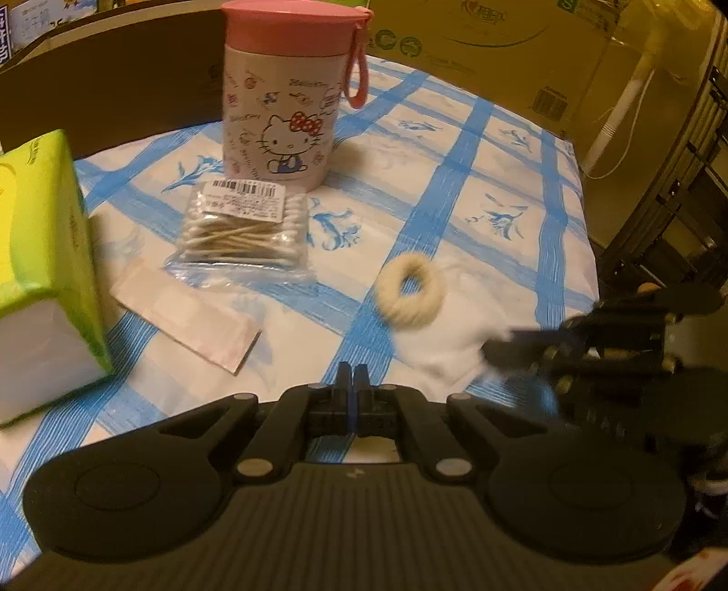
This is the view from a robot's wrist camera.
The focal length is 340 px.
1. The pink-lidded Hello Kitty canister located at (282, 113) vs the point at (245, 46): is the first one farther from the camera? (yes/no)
Yes.
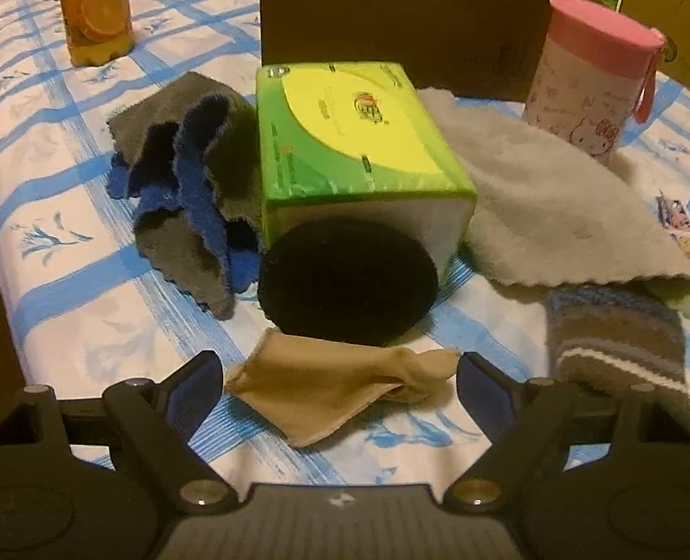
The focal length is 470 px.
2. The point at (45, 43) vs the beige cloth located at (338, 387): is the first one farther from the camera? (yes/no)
Yes.
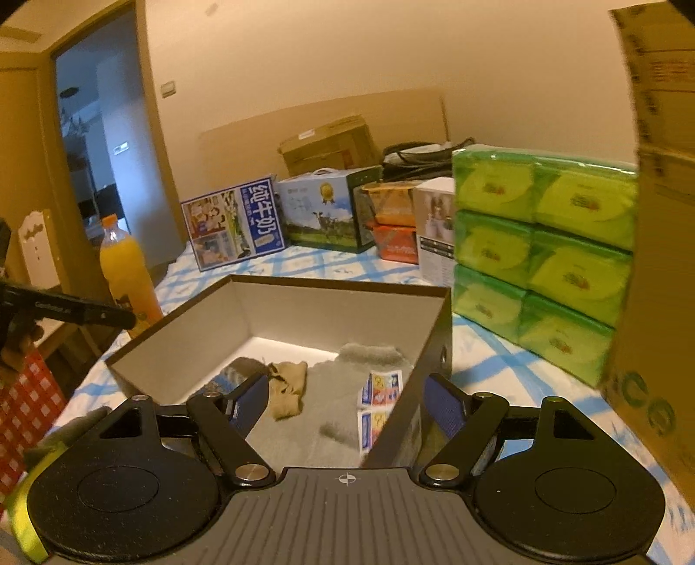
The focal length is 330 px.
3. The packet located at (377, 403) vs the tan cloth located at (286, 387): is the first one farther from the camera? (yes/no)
No.
